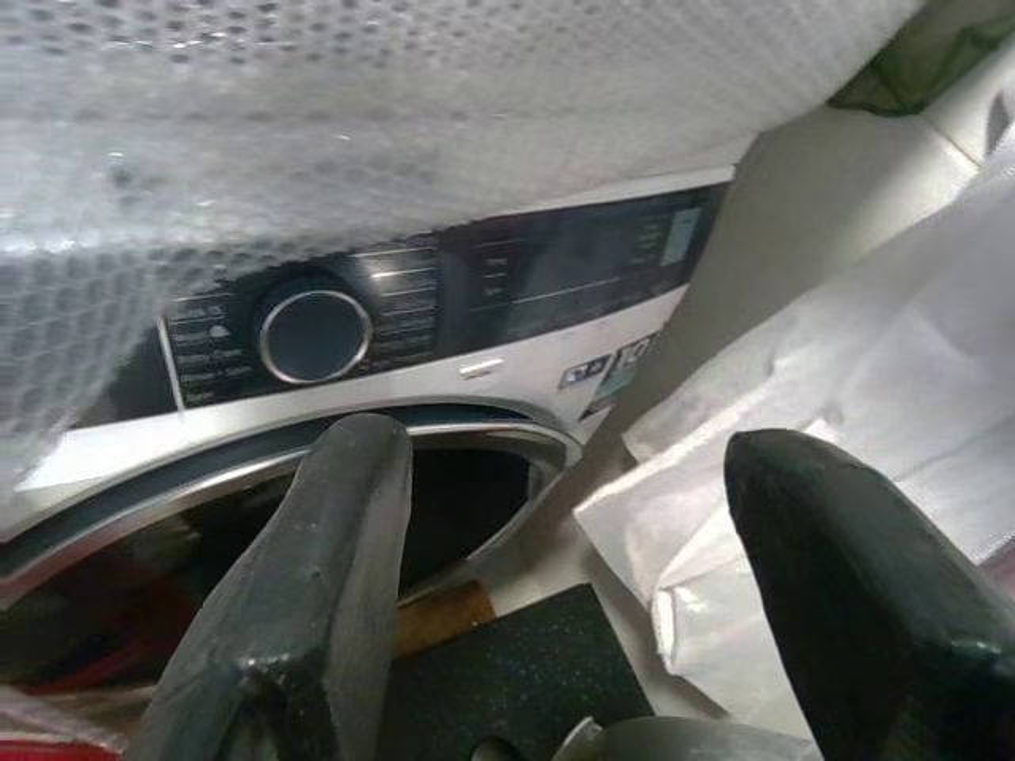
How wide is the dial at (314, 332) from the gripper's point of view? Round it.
Approximately 2 inches.
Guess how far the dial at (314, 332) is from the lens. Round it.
Estimated at 11 inches.
